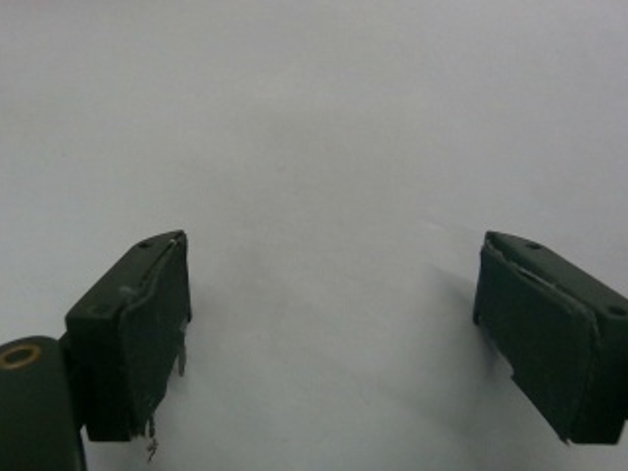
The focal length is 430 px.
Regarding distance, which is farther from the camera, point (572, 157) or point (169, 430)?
point (572, 157)

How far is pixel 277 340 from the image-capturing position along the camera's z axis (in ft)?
0.378

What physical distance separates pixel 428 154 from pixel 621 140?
0.074 meters

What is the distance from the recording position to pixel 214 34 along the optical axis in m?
0.165

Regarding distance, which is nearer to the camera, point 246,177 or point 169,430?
point 169,430

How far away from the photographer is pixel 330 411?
0.109 m

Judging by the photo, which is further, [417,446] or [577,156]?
[577,156]

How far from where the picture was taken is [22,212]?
0.125 m

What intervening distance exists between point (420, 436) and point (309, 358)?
0.112 ft

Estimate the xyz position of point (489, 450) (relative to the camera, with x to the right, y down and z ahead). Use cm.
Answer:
(4.4, 5.4, 10.8)

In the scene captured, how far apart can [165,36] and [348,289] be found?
0.122 meters

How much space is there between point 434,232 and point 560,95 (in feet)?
0.268

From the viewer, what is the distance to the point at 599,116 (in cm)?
16.2

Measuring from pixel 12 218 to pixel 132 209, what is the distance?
1.39 inches

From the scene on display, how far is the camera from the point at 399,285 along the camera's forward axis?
0.126 metres

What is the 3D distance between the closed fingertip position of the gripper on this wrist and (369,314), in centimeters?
2.1

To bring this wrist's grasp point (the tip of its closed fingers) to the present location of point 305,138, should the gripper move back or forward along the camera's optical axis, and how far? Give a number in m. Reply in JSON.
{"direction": "forward", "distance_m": 0.033}

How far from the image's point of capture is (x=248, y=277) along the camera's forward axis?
0.400ft

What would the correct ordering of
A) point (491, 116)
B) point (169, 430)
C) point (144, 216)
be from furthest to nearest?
point (491, 116) > point (144, 216) > point (169, 430)

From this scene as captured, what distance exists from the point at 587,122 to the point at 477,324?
9.3cm

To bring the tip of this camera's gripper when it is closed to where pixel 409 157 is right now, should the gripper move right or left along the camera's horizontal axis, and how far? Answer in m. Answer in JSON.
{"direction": "right", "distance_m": 0.028}

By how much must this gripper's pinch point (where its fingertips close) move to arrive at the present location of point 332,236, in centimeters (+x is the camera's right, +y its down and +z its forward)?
(0.1, -0.6, 1.8)

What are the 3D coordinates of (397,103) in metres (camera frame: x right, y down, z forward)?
(0.030, -0.048, 0.156)

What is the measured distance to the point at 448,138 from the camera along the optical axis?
0.493 ft

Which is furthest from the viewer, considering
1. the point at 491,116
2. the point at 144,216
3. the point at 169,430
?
the point at 491,116

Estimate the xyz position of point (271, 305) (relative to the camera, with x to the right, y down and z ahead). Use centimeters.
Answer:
(-1.2, 2.0, 11.9)

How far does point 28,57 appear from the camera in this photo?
0.502ft
